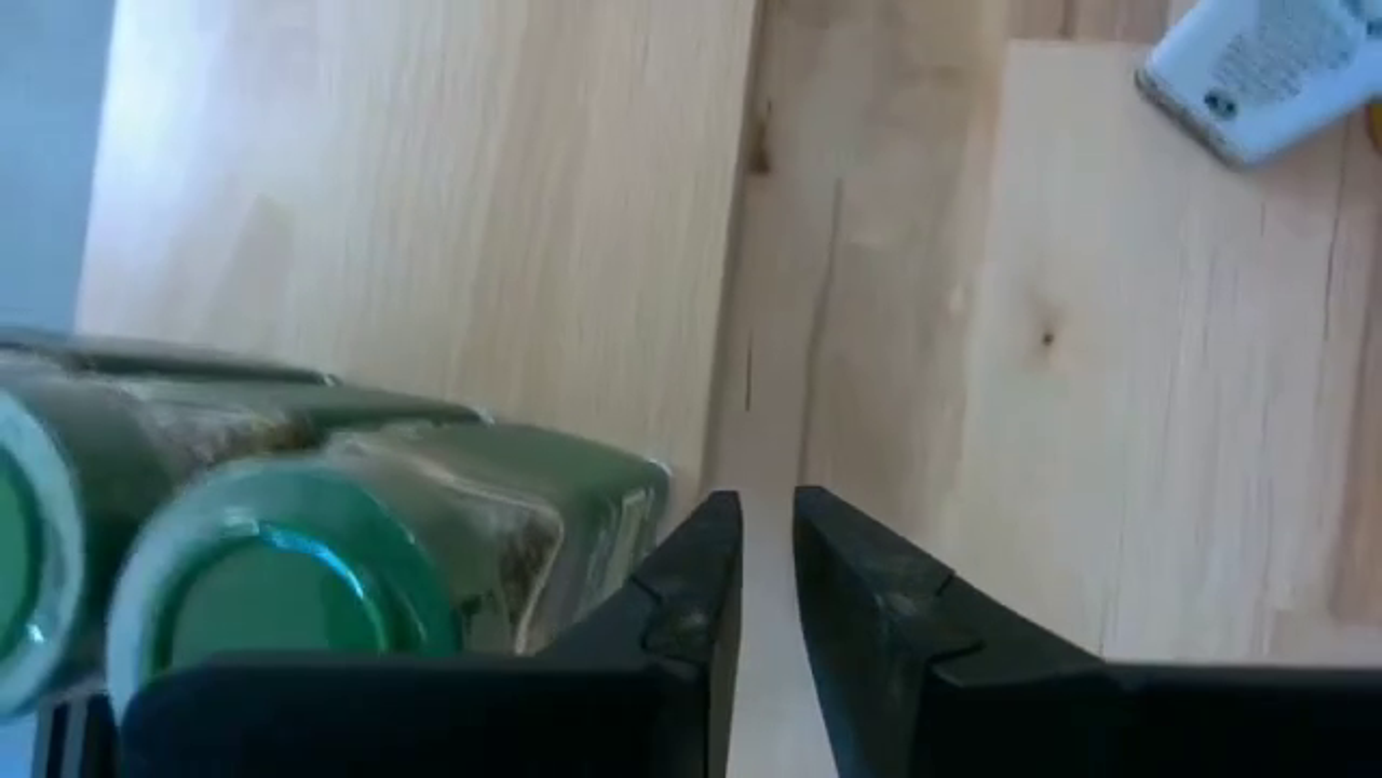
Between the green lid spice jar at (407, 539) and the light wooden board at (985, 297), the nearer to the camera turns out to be the green lid spice jar.
